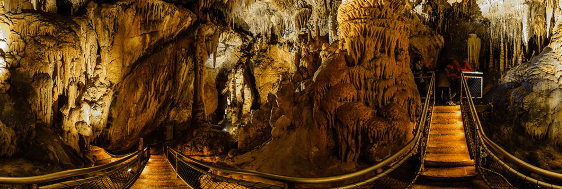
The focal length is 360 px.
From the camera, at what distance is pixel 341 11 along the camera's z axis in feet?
25.2

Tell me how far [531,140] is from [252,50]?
11.4 m

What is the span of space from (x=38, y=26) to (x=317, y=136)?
771cm

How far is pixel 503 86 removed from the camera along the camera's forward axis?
10852mm

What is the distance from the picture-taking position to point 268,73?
53.8ft

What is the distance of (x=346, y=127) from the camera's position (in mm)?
6879

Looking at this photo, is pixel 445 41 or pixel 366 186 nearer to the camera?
pixel 366 186

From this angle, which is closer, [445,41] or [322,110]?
[322,110]

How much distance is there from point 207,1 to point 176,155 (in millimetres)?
8312

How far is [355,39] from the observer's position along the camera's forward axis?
7.51m

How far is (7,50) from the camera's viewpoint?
27.9 ft

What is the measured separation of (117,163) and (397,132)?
4831mm

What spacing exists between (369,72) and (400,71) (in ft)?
2.65

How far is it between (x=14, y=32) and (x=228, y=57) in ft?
30.4

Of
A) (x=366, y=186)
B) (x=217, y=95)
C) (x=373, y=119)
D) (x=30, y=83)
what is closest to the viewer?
(x=366, y=186)

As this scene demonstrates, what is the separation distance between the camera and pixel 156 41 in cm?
1305

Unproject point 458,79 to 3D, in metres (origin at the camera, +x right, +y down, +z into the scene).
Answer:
(6.06, -0.51, 12.20)

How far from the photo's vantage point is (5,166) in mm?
6547

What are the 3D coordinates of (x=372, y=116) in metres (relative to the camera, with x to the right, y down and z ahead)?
(1.74, 0.43, 6.85)

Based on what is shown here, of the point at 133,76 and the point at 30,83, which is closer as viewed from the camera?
the point at 30,83

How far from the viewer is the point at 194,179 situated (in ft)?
20.6

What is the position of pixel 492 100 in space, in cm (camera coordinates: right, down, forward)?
(634, 18, 1076)

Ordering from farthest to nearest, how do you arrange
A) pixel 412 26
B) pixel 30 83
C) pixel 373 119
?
1. pixel 412 26
2. pixel 30 83
3. pixel 373 119
